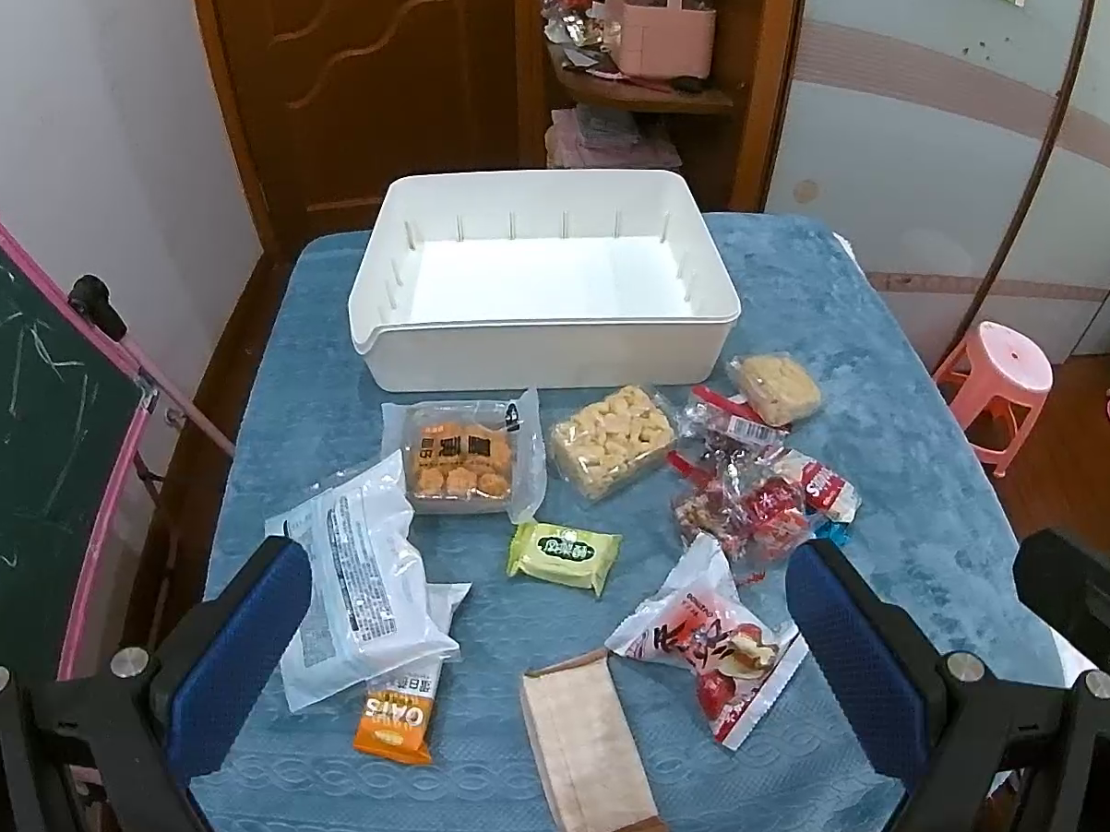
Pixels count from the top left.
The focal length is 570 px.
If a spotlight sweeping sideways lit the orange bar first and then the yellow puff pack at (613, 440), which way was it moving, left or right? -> right
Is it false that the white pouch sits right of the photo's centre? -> yes
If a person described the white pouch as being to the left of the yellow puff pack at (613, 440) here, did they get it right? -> yes
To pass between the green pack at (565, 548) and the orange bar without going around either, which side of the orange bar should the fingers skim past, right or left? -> right
